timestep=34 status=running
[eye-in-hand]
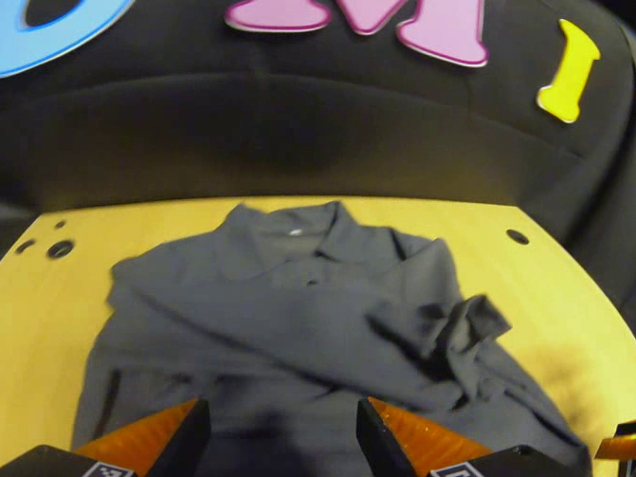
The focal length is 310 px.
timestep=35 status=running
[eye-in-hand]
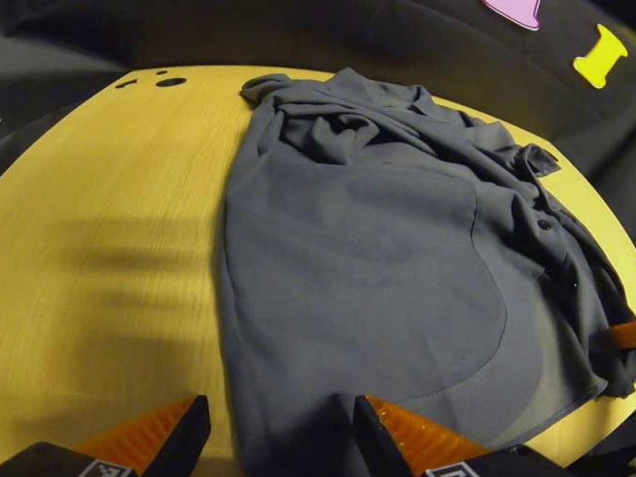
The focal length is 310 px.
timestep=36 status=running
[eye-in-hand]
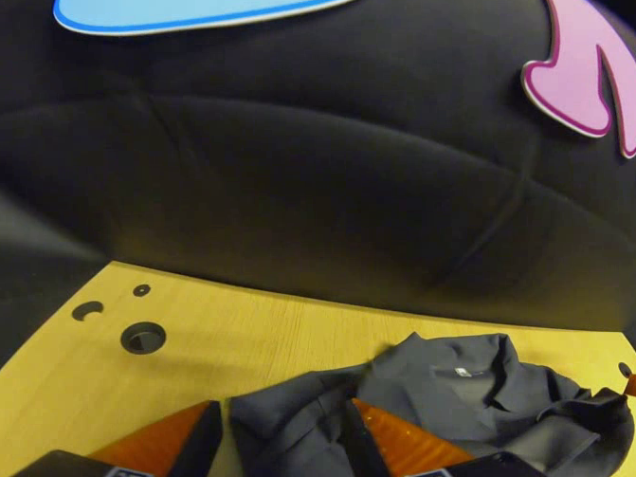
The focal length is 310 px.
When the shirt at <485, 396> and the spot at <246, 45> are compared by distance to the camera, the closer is the spot at <246, 45>.
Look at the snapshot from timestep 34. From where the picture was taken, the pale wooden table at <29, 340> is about 8.4 in away.
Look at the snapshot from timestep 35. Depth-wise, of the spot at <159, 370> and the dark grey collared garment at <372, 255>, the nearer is the spot at <159, 370>.
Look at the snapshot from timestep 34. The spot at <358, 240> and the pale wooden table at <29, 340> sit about 18.0 in from each other.
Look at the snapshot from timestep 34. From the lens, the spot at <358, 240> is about 16.4 in away.
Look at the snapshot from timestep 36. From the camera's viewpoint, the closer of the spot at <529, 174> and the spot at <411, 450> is the spot at <411, 450>.
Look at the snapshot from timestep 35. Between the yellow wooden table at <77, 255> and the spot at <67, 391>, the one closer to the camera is the spot at <67, 391>.
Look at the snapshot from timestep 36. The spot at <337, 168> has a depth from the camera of 9.4 in.
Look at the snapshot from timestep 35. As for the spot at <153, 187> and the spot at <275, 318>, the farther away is the spot at <153, 187>.
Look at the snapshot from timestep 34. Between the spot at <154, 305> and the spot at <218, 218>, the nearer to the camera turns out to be the spot at <154, 305>.
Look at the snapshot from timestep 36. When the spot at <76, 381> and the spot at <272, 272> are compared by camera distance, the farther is the spot at <272, 272>.
